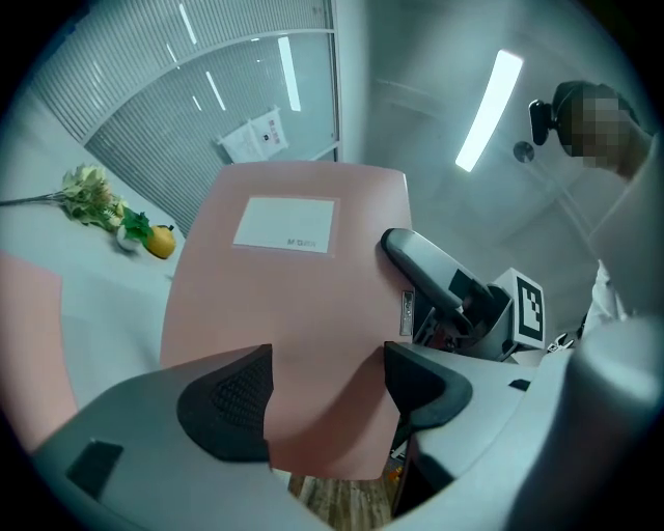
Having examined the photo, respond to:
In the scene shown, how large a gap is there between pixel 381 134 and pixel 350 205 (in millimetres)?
2466

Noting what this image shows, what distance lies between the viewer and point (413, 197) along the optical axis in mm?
2273

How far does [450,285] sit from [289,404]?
0.447ft

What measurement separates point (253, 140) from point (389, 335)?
1.342 m

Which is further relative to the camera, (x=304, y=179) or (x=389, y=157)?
(x=389, y=157)

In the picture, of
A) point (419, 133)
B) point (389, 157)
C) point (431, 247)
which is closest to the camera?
point (431, 247)

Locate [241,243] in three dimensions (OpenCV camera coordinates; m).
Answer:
(-0.068, -0.019, 0.108)

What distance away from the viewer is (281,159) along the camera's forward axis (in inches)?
45.21

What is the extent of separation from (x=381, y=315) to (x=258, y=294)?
83 mm

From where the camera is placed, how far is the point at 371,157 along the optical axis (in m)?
2.127

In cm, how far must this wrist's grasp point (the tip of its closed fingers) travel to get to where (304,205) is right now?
10.5

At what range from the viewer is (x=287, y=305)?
9.9 cm

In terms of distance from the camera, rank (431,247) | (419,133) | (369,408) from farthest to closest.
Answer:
(419,133) → (431,247) → (369,408)

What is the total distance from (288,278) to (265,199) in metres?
0.068

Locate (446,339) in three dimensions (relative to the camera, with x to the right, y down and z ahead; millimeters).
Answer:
(111, 69, 123)

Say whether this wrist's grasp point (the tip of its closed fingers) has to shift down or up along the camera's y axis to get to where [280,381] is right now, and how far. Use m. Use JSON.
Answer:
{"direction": "down", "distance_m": 0.021}

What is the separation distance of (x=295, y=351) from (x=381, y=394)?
0.064m

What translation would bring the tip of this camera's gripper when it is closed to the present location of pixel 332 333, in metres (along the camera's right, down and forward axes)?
(-0.007, -0.011, -0.014)

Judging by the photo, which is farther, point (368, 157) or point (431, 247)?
point (368, 157)

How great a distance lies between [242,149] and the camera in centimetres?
84.5

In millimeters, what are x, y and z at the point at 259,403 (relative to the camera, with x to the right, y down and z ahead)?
(-38, 73, 64)

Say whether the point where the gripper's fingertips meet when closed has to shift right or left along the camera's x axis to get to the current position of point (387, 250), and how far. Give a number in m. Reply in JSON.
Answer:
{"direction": "right", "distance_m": 0.032}

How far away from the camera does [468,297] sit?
93 mm

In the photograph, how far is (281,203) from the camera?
0.115 metres

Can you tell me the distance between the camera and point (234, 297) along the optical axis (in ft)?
0.328

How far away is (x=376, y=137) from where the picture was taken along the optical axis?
70.27 inches

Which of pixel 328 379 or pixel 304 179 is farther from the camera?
pixel 304 179
